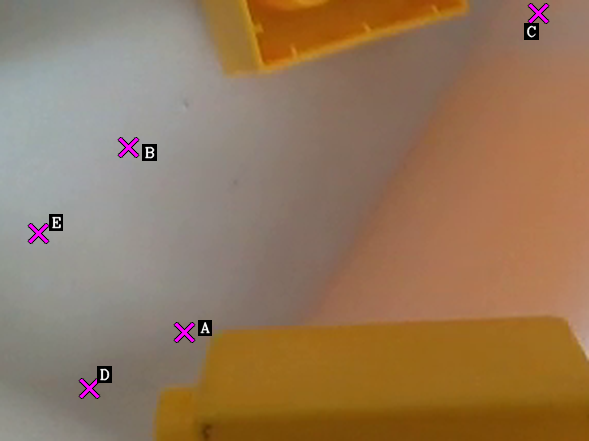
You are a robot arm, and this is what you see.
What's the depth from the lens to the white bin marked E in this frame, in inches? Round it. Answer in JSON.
{"result_in": 6}
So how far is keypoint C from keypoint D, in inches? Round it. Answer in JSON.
{"result_in": 5}
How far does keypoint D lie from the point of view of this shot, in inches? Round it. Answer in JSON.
{"result_in": 7}
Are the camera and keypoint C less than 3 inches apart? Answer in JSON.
{"result": false}
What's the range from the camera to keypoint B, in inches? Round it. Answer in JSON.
{"result_in": 6}
